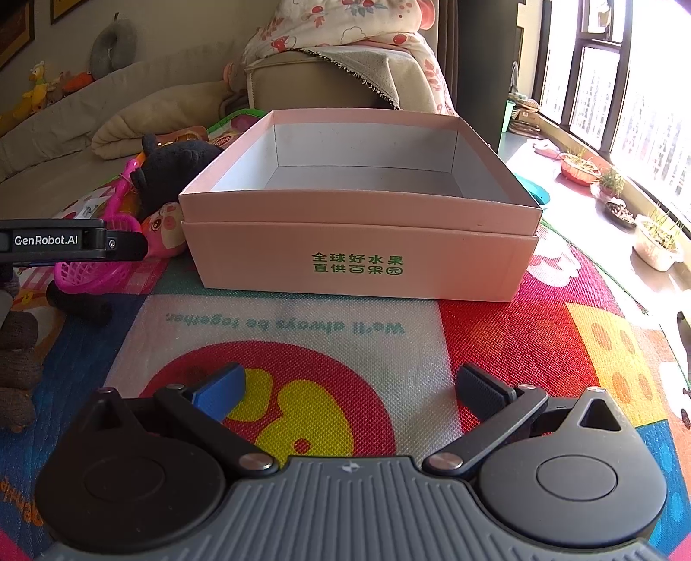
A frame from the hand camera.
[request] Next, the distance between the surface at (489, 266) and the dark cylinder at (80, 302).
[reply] That's roughly 264 mm.
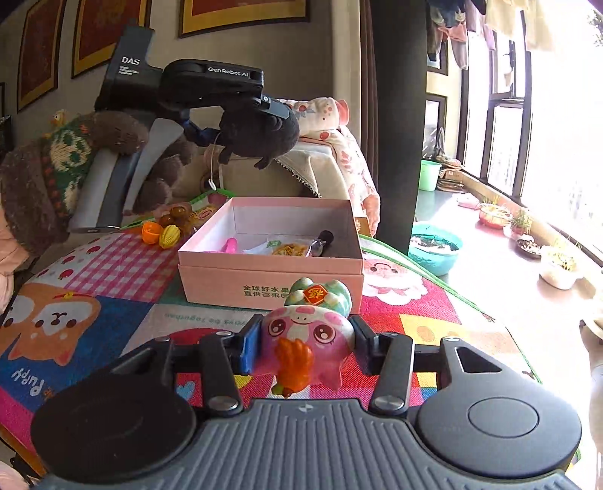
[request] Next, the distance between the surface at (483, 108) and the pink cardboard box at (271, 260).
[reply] That's roughly 3472 mm.
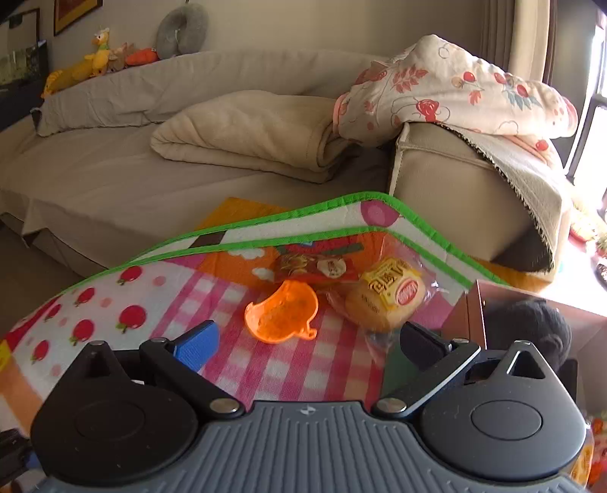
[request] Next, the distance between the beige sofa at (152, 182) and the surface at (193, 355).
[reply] That's roughly 579 mm.
